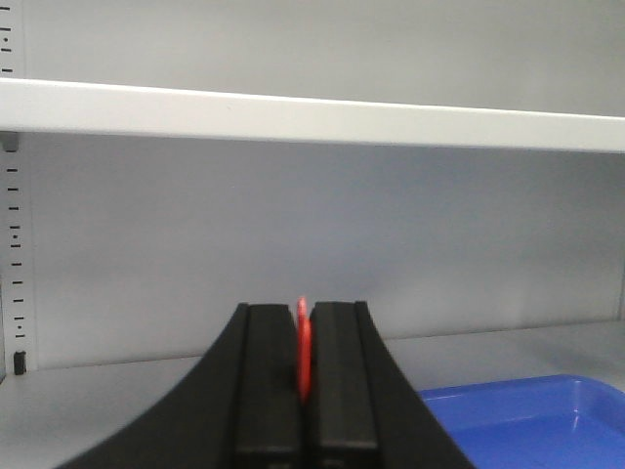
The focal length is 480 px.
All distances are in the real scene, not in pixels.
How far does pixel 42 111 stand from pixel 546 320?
0.742 m

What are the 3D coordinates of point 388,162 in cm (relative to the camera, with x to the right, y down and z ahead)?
(11.2, -6.6, 61.3)

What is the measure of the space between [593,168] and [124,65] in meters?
0.649

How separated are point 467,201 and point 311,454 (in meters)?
0.629

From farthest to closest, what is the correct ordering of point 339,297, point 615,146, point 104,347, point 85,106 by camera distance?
point 339,297 > point 104,347 > point 615,146 > point 85,106

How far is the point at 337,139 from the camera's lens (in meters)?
0.217

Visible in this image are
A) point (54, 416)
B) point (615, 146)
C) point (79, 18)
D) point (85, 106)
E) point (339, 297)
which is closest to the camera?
point (85, 106)

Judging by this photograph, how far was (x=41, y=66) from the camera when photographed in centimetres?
50.2

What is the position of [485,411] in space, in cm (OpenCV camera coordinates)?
(17.4, 18.5, 45.4)

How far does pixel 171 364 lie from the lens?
21.56 inches

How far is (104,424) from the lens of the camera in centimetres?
43.4

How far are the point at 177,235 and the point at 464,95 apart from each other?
41.2 centimetres

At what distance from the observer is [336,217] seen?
604mm

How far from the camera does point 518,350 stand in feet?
2.061

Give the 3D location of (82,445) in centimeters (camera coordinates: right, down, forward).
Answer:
(-18.1, 19.3, 40.5)

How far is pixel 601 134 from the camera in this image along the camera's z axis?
0.846ft

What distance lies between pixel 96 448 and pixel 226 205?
504mm

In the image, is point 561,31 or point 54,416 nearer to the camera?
point 54,416

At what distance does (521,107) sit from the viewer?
2.175 feet

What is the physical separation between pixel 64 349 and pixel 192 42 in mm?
368

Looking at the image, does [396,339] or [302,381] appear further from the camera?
[396,339]

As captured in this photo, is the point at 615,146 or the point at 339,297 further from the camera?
the point at 339,297

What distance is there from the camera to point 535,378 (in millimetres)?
485
